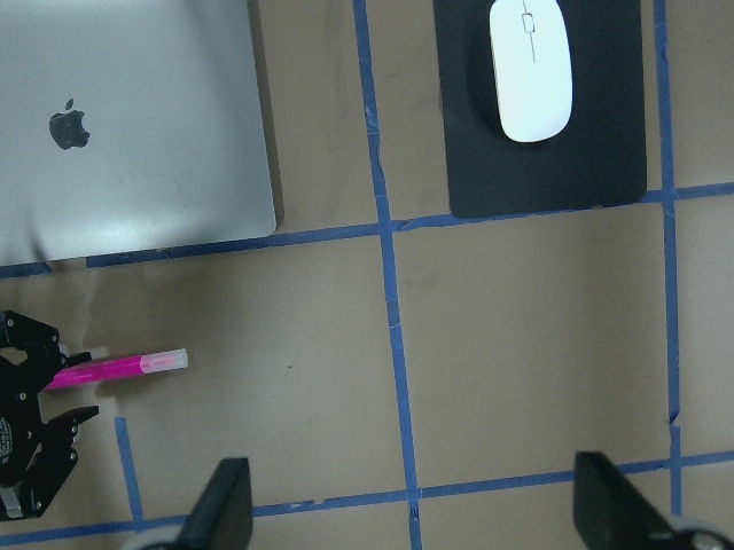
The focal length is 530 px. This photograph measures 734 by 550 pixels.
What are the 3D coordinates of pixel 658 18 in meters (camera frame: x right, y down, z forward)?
(0.231, -0.205, 0.423)

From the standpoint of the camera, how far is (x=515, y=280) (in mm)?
451

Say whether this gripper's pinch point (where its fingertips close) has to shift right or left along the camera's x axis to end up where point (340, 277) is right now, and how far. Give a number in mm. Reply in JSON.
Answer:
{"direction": "left", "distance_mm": 36}

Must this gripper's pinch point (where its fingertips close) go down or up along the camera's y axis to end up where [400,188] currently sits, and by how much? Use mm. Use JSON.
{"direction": "up", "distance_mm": 129}

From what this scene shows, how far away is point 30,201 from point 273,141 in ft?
0.656

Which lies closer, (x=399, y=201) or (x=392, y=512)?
(x=399, y=201)

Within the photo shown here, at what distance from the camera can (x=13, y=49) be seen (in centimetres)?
40.8

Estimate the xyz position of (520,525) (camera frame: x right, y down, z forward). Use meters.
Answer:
(0.137, 0.228, 0.484)

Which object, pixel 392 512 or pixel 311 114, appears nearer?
pixel 311 114

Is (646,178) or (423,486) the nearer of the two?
(646,178)

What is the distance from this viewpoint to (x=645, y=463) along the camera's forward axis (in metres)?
0.478

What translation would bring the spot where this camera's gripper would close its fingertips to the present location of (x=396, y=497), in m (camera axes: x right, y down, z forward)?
(0.012, 0.142, 0.317)

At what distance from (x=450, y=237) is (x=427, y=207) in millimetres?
31

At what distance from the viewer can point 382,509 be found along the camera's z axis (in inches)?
18.85

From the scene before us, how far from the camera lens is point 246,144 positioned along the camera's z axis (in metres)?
0.422

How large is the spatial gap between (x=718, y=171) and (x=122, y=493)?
1.910ft

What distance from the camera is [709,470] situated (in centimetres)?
48.0

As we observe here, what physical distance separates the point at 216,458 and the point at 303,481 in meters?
0.079

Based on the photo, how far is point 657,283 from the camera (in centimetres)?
45.4

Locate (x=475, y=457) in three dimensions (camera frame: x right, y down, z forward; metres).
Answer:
(0.094, 0.162, 0.473)

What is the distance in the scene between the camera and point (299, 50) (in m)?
0.421

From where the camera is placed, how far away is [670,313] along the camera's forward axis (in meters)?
0.458

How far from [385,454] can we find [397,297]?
14.1 centimetres

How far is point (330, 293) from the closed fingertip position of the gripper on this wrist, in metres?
0.296

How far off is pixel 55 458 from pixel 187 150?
0.794 feet
